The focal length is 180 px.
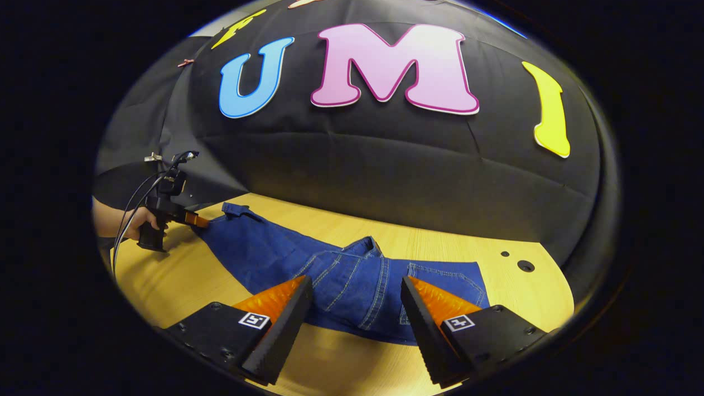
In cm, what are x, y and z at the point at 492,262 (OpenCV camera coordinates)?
(32.9, 17.0, 29.9)

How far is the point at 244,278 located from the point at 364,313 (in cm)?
19.6

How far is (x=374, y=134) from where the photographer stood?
1.258 feet

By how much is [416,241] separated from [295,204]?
392mm

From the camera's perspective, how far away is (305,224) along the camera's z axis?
44.5cm

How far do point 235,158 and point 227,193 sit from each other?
0.198 m

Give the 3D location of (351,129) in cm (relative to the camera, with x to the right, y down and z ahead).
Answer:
(-0.2, -18.4, 39.5)

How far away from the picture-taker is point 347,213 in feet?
1.723

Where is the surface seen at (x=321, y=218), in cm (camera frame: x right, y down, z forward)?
(-8.5, 6.4, 49.0)

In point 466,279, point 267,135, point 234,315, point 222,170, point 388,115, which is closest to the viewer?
point 234,315

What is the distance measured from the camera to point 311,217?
493mm

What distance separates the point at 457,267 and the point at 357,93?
18.10 inches

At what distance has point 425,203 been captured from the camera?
42.5cm

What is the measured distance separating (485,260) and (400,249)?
21.7 centimetres

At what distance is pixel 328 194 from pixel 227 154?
0.480 meters

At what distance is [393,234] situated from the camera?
43.0 cm

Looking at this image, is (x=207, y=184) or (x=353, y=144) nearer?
(x=353, y=144)

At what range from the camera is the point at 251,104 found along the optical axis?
42.7cm

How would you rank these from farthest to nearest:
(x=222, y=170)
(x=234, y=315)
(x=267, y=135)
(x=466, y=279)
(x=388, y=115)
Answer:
(x=222, y=170)
(x=267, y=135)
(x=388, y=115)
(x=466, y=279)
(x=234, y=315)

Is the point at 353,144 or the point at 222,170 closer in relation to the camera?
the point at 353,144

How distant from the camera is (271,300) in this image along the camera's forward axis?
95 mm

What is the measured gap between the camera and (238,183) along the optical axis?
2.087 ft

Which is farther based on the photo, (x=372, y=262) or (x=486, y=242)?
(x=486, y=242)
